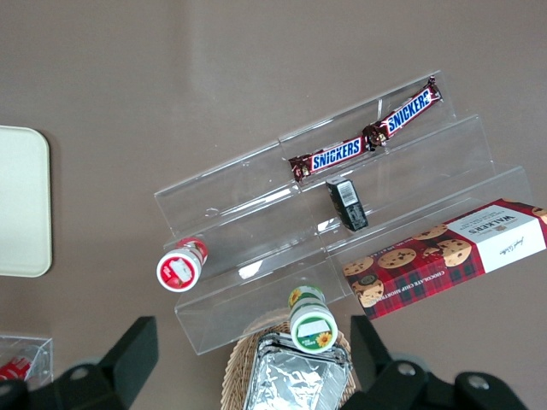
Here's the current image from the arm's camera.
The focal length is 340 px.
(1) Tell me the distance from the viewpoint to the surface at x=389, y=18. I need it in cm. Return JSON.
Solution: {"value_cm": 54.1}
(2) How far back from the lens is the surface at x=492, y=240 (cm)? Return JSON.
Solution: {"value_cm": 37.2}
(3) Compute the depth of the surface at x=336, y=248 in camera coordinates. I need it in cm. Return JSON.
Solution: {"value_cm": 52.7}
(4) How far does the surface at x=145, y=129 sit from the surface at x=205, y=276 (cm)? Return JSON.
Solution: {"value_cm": 26.4}
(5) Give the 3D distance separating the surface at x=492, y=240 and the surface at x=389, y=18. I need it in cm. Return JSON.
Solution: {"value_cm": 37.9}
